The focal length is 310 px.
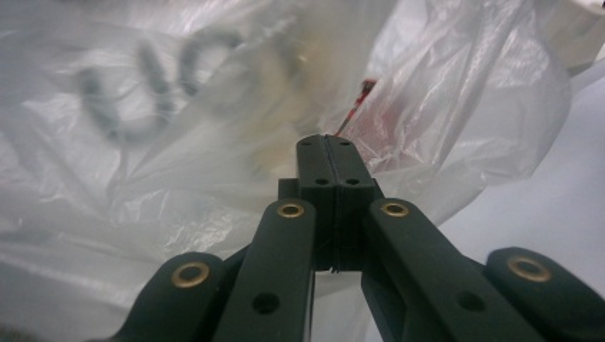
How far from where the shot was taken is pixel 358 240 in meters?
0.086

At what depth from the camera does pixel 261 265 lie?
0.061 metres

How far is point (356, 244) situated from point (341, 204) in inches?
0.48

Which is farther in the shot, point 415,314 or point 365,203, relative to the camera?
point 365,203

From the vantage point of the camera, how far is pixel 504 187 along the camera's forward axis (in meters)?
0.269

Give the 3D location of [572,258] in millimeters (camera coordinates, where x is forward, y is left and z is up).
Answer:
(240, -211, -68)

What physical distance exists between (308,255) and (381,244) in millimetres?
17

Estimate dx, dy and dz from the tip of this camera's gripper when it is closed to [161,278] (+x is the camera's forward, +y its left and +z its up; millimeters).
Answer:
(-55, 36, -18)

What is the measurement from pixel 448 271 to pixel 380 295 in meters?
0.024

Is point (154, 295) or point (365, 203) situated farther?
point (365, 203)

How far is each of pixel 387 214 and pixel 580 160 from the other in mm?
326

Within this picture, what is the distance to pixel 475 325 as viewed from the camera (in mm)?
45

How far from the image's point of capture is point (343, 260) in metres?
0.087

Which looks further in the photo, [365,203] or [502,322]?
[365,203]

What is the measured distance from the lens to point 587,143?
0.303m

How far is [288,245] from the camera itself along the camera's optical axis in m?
0.066

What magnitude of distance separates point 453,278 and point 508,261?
0.015 metres

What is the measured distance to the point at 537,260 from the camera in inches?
2.37

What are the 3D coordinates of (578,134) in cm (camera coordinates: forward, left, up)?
(30.8, -27.7, 3.7)

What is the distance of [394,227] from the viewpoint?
70 millimetres

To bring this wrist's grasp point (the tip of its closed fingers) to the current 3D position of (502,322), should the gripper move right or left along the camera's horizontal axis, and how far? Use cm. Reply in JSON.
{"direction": "right", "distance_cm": 2.0}

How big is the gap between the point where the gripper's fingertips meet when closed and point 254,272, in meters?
0.059

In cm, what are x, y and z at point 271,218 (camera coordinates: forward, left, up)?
(7.5, 0.7, -1.2)
